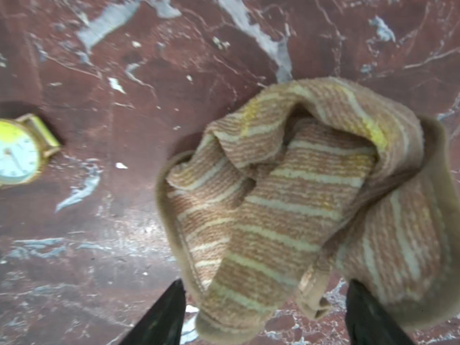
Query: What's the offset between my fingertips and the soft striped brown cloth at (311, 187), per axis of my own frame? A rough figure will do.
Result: right by 2 cm, up by 3 cm, forward by 2 cm
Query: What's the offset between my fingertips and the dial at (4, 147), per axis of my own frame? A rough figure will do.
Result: left by 12 cm, up by 4 cm, forward by 4 cm
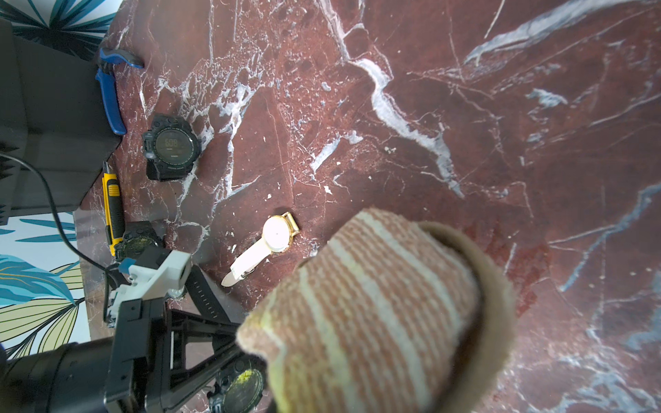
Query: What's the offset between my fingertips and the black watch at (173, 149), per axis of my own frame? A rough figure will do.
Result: left by 17 cm, up by 2 cm, forward by 19 cm
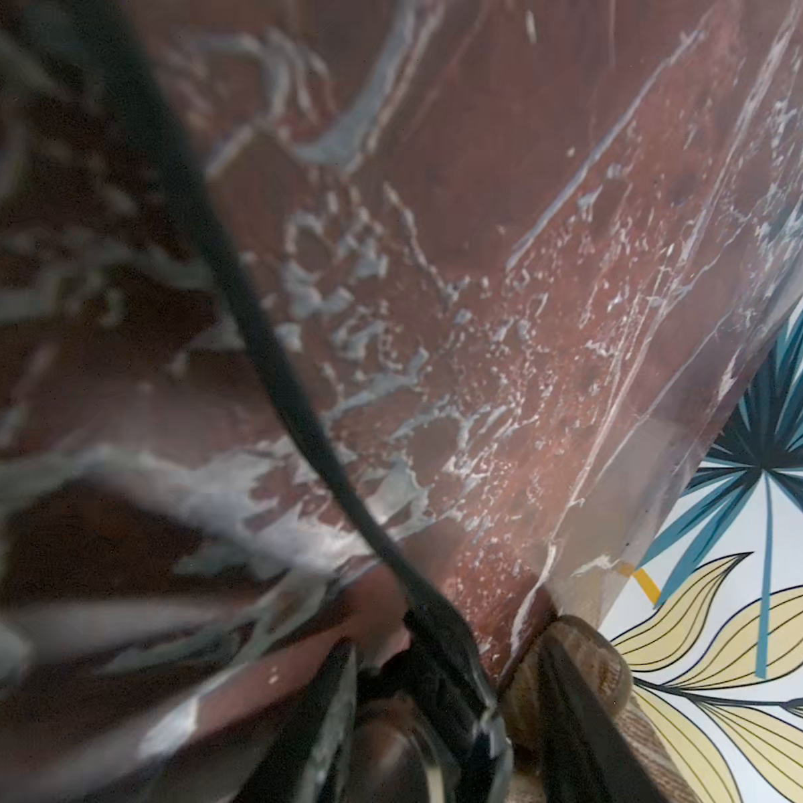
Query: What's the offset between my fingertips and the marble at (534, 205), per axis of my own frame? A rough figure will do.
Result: right by 2 cm, up by 8 cm, forward by 3 cm
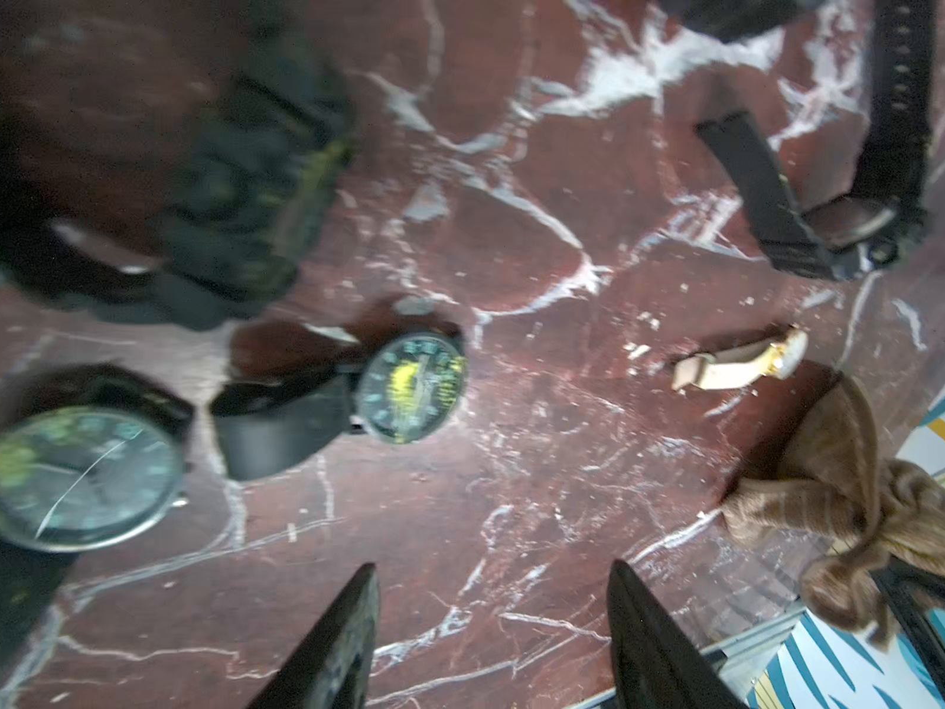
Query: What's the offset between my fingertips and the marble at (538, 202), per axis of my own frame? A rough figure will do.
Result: right by 2 cm, up by 7 cm, forward by 9 cm
